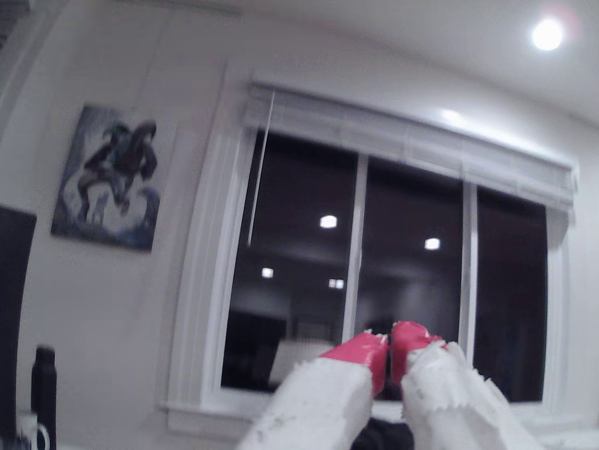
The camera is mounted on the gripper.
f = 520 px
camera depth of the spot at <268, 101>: 131.4 cm
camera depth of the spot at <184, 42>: 128.3 cm
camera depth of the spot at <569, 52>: 131.4 cm
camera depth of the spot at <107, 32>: 122.7 cm
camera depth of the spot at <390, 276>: 131.5 cm
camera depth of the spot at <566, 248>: 144.0 cm
